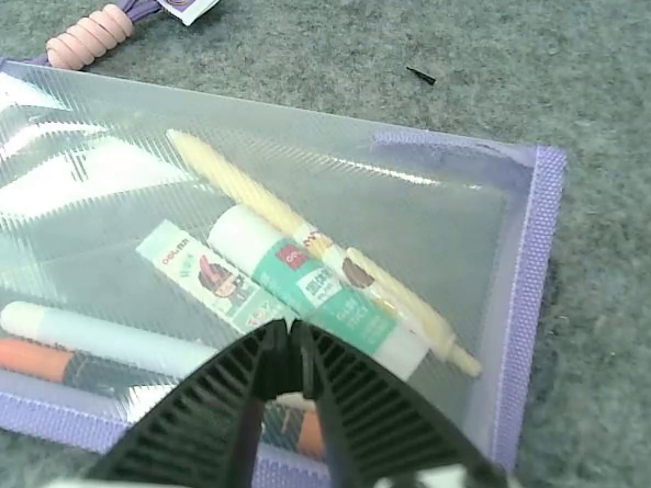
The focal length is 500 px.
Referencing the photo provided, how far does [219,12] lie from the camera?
171mm

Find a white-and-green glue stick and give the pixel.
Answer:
[313, 290]

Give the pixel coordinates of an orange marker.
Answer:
[41, 362]

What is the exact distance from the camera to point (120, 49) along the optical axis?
0.163 metres

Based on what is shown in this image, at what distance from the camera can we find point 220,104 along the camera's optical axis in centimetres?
15.9

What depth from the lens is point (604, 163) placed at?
0.174m

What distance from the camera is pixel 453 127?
0.170 m

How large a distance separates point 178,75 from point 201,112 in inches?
0.65

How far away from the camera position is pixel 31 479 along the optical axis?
5.05 inches

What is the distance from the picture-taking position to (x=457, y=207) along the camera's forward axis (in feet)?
0.529

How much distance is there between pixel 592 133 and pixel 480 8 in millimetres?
60

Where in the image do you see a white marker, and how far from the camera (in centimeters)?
(96, 338), 13.6 centimeters

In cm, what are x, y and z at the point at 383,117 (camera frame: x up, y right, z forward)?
(4.2, 1.9, 16.8)

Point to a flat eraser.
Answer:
(203,279)

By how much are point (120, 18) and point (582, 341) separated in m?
0.178

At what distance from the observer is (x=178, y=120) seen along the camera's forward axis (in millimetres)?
157

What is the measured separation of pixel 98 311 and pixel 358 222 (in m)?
0.082

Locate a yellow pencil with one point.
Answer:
(302,234)

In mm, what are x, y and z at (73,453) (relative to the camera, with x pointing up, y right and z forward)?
(-55, -67, 131)
